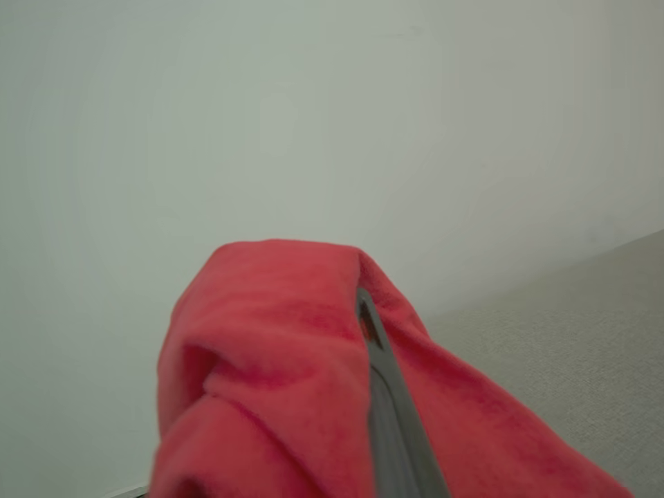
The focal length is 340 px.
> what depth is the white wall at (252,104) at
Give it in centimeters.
63.8
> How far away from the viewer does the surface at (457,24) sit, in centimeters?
69.1
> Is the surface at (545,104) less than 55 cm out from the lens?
No
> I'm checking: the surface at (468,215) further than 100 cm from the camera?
No
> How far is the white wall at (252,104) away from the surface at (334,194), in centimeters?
22.0
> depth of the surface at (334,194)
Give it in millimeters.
698
